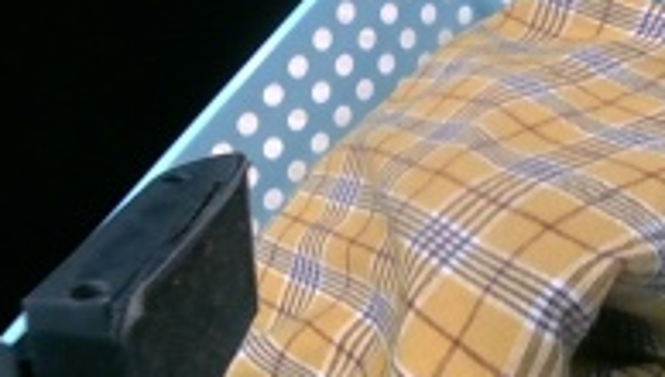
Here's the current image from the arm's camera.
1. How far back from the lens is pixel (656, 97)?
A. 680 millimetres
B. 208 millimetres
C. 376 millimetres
B.
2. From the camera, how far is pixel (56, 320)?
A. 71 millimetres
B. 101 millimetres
A.
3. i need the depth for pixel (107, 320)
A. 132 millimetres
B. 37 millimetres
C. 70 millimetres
C.
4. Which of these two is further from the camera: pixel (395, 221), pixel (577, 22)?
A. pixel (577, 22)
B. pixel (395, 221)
A.
